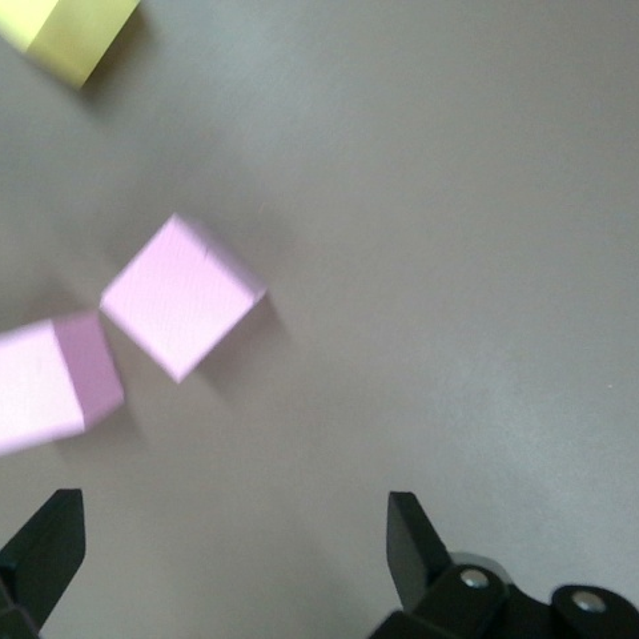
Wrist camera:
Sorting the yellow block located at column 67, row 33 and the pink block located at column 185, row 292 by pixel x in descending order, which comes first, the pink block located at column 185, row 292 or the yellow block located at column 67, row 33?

the pink block

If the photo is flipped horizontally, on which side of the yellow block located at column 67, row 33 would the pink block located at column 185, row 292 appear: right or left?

left

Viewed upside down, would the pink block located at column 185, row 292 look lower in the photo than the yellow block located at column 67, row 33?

no

